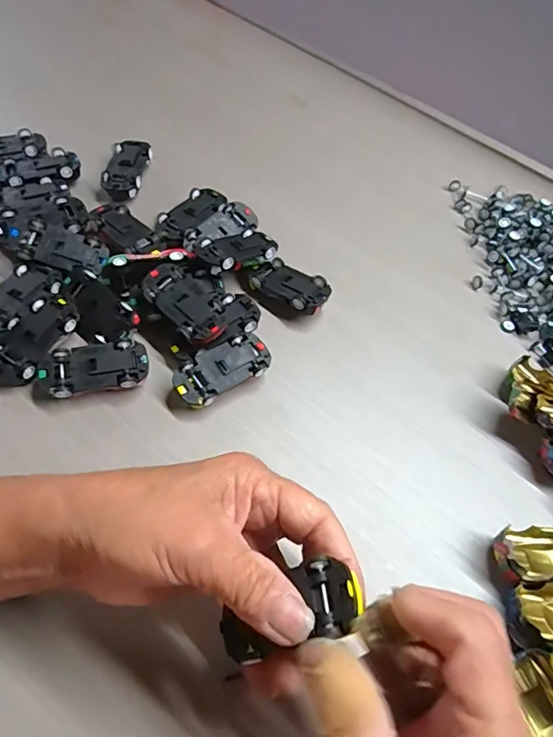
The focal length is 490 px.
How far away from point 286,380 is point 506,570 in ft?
0.561

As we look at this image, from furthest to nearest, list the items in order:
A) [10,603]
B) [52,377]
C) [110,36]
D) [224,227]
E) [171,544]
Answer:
[110,36], [224,227], [52,377], [10,603], [171,544]

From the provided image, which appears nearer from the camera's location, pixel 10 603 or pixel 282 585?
pixel 282 585

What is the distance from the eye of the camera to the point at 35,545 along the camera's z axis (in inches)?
7.82

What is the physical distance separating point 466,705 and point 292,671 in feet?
0.240

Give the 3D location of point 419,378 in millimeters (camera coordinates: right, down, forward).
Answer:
(102, 7, 351)

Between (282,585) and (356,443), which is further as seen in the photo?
(356,443)

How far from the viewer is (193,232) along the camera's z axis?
1.217 feet

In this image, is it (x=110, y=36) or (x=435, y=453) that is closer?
(x=435, y=453)

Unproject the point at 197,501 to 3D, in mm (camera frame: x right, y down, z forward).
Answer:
(-32, 53, 198)

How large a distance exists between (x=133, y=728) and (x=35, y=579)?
95 millimetres

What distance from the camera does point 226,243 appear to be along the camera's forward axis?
361 mm

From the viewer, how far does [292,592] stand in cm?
19.5

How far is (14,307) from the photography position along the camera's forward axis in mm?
317

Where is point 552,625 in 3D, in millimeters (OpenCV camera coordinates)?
(151, 140, 269)

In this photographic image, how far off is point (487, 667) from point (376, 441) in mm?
168

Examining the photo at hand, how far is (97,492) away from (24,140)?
34.1 cm

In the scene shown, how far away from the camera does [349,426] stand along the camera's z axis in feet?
1.063

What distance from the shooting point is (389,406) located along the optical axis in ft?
1.097

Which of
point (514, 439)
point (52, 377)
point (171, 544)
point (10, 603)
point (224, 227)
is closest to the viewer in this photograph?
point (171, 544)

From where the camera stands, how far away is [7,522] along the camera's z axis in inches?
7.71

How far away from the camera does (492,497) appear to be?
0.308 meters

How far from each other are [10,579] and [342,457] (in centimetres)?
18.8
